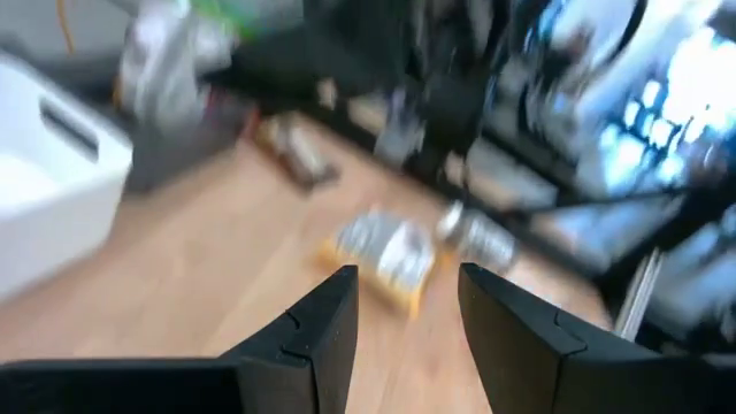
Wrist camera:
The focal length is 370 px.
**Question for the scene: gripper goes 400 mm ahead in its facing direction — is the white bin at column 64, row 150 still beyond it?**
No

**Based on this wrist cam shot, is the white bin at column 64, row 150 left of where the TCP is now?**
Yes

